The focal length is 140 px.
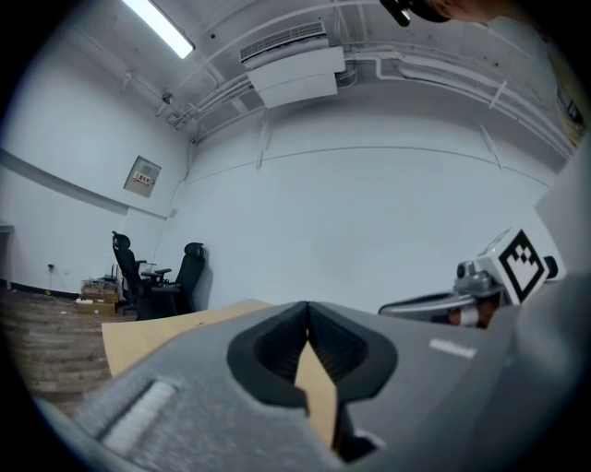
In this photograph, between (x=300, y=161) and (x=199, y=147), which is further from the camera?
(x=199, y=147)

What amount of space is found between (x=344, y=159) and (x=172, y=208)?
255.9 centimetres

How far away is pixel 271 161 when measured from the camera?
4.312ft

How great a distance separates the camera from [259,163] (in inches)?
53.34

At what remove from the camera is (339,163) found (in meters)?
1.061

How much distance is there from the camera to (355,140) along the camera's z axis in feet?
3.471

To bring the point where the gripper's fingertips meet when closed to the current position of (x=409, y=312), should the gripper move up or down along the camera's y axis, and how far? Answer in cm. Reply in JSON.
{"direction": "down", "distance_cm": 3.2}

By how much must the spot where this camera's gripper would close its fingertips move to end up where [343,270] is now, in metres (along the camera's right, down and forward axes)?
(0.287, 0.192, 0.780)

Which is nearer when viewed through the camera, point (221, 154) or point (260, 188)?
point (260, 188)

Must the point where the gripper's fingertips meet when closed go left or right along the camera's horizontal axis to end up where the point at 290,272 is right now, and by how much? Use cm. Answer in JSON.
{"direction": "left", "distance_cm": 7.1}

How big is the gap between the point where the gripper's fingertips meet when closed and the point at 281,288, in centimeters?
97.4

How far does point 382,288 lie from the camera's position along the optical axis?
77.9 centimetres

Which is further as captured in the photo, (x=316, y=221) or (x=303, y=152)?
(x=303, y=152)

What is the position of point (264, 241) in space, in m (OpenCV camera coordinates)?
(-0.286, 0.066, 1.138)

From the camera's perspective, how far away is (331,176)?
1.061m

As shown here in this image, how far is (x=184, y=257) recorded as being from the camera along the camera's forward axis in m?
1.333

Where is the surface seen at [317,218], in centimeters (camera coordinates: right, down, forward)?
(13.6, -11.3, 102.6)

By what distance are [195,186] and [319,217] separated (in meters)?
1.957

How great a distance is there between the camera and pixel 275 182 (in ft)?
4.050

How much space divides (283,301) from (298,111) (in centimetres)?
211.2

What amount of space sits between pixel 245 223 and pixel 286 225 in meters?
0.434

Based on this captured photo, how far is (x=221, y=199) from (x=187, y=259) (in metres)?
0.777

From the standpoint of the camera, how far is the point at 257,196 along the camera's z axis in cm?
127.0

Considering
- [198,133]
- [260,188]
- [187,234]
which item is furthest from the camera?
[198,133]

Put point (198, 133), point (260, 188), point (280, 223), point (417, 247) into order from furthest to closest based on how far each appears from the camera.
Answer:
1. point (198, 133)
2. point (260, 188)
3. point (280, 223)
4. point (417, 247)

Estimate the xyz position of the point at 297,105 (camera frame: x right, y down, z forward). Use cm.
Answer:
(-1.5, -170.8, 145.2)

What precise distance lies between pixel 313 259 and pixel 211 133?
2.626 m
